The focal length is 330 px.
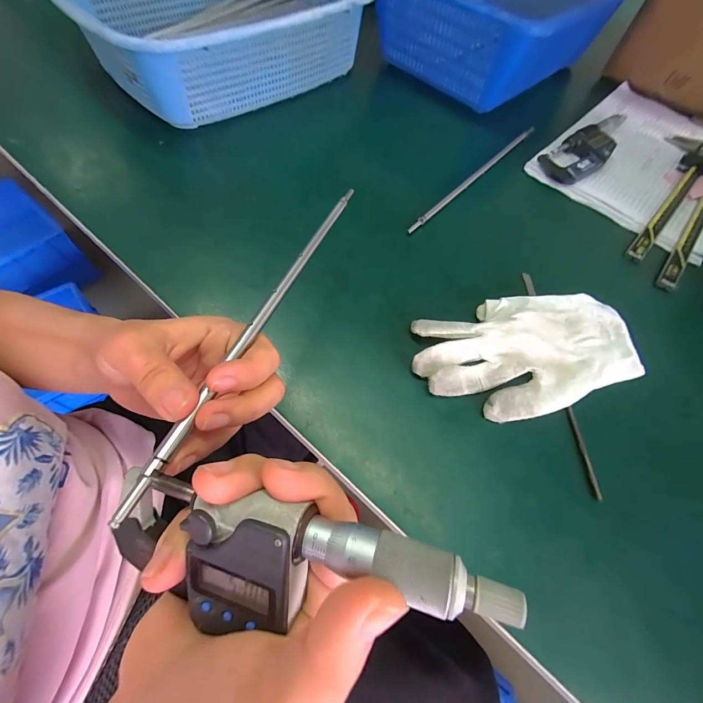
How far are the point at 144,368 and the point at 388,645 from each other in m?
0.395

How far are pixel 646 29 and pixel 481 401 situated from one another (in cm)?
59.5

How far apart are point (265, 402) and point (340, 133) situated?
1.598 feet

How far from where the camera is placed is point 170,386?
0.155m

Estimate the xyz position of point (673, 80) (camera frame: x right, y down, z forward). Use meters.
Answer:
(0.454, -0.382, 0.473)

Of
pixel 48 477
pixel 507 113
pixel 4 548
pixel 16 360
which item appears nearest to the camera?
pixel 4 548

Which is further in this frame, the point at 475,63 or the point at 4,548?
the point at 475,63

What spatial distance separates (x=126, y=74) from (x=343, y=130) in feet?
0.905

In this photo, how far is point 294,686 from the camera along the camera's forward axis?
0.092m

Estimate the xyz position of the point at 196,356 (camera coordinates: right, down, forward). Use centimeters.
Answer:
(-9.0, 0.3, 19.5)

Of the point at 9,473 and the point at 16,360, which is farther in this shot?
the point at 16,360

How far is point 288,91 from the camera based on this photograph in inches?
16.90

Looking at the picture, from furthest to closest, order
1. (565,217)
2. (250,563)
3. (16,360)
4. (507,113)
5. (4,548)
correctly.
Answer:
(507,113), (565,217), (16,360), (4,548), (250,563)

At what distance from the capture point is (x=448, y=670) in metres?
0.349

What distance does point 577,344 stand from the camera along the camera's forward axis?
0.276 m

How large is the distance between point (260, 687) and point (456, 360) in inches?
8.64

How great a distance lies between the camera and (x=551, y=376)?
0.265 metres

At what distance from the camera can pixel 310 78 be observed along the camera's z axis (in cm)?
43.8

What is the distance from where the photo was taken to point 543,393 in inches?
10.19

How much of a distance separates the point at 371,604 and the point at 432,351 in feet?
0.627

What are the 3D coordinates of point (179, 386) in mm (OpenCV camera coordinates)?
(-80, 16, 155)

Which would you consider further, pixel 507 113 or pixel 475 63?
pixel 507 113

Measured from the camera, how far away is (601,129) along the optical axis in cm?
42.4
